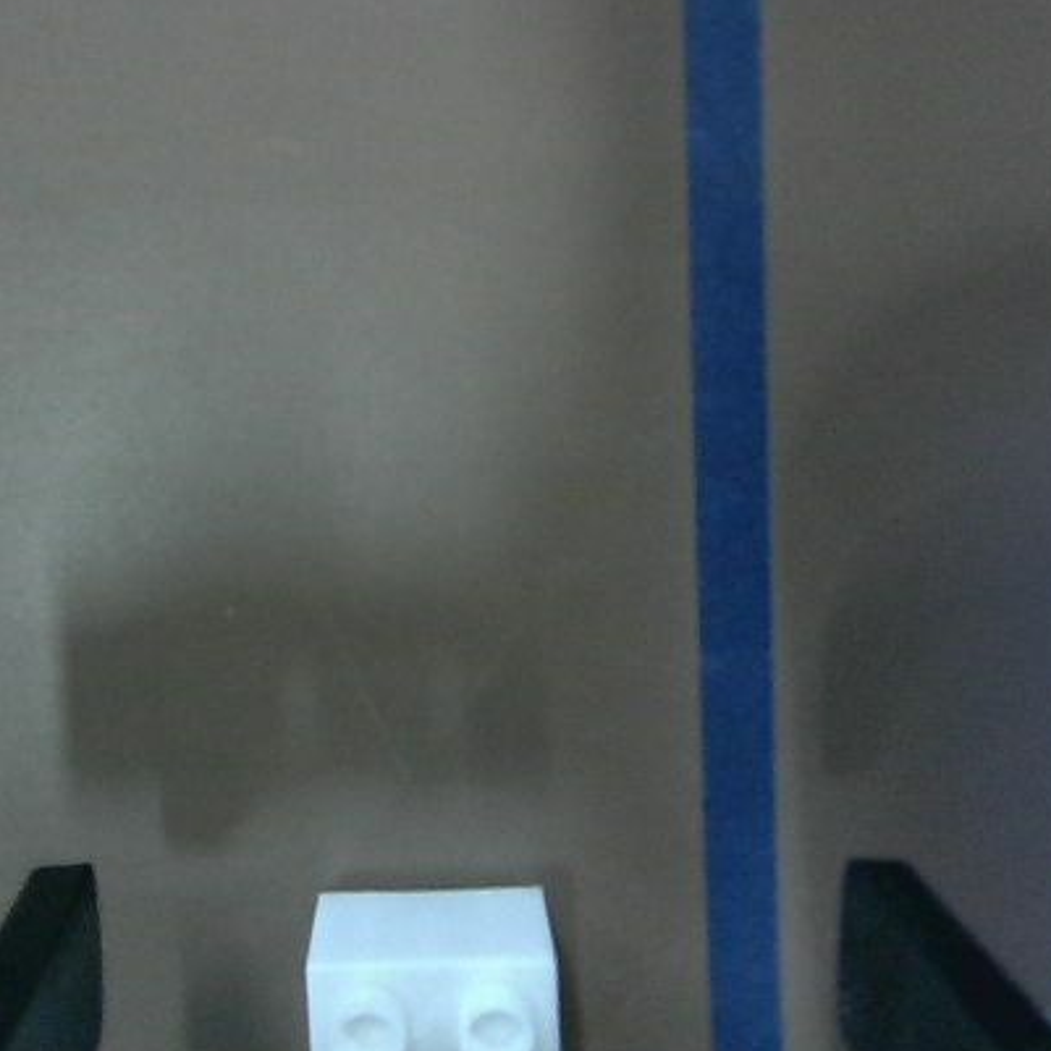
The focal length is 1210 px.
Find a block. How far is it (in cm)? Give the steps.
Position in the image: (431, 971)
Opposite edges: (305, 974), (559, 974)
Apparent size = 559 − 305 = 254 px
Actual size ≈ 3.2 cm
Distance from the camera = focal length × actual size / apparent size = 1210 × 3.2 / 254 = 15.2 cm
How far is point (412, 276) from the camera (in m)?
0.16
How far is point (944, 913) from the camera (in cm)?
12.9
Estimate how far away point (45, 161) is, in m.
0.16
